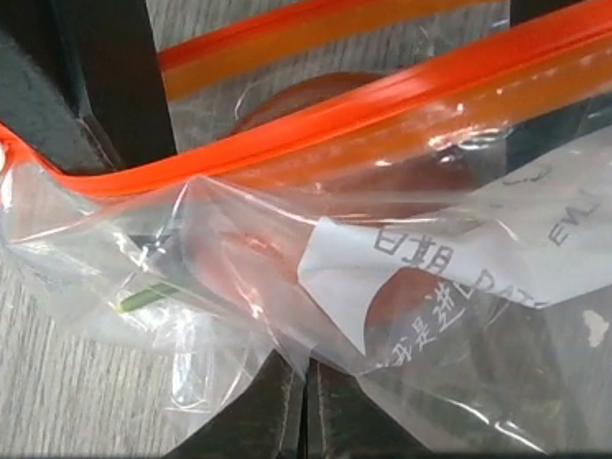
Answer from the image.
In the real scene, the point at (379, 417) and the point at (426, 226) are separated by 0.030 meters, point to point.
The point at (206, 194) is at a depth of 0.109 meters.
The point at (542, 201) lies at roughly 0.102 meters from the camera.
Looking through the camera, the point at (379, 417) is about 0.094 meters away.
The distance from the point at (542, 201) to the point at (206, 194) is 0.055 meters.
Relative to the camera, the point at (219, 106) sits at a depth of 0.184 meters.
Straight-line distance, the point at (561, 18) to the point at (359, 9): 0.085 meters.
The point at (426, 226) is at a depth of 0.101 meters.
